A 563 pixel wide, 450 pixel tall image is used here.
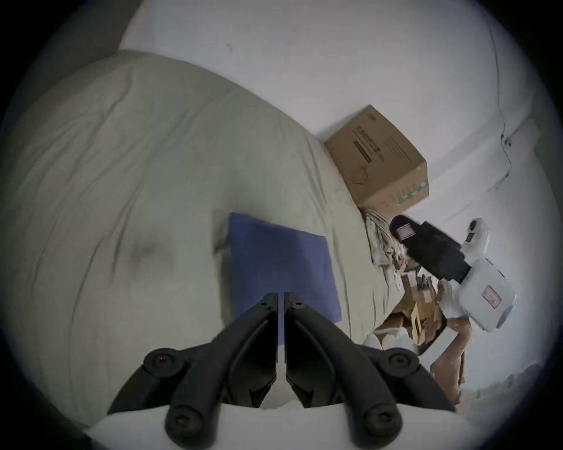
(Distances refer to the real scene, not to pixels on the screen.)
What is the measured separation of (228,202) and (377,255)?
2.334ft

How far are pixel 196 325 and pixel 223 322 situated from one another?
34 mm

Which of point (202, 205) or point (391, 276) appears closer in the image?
point (202, 205)

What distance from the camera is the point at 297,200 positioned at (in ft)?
1.44

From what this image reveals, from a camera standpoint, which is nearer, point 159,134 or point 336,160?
point 159,134

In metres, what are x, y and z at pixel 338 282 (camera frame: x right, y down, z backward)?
(0.143, 0.144, -0.394)

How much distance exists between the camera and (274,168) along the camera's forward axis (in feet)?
1.45

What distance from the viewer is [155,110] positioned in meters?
0.24

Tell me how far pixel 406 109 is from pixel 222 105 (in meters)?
1.40

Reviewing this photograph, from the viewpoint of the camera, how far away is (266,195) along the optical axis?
0.36 m

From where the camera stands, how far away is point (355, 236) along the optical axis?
64.1cm

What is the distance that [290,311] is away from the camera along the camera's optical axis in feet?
0.27

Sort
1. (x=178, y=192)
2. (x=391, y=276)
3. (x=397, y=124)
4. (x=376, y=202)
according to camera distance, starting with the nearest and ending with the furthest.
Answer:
(x=178, y=192) → (x=391, y=276) → (x=376, y=202) → (x=397, y=124)

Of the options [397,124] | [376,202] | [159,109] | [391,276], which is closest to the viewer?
[159,109]

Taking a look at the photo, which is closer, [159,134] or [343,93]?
[159,134]

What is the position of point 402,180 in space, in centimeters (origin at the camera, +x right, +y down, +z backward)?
(65.7, -25.0, -73.5)

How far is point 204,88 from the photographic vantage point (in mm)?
424

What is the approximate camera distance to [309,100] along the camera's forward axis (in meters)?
0.84

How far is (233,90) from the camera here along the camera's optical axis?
0.57 metres

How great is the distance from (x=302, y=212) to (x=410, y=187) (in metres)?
0.85

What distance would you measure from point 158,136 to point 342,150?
110.5 centimetres

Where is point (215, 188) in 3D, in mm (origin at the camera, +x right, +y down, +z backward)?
(-115, -65, -273)

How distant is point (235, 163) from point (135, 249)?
26.7 cm
